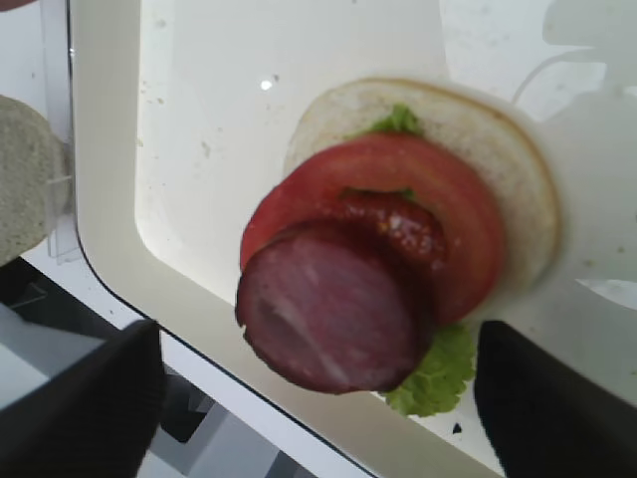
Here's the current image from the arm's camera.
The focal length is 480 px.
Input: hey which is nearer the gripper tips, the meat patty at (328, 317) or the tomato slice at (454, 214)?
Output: the meat patty
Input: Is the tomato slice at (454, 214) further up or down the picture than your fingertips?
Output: up
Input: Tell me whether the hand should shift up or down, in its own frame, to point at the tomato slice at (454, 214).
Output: up
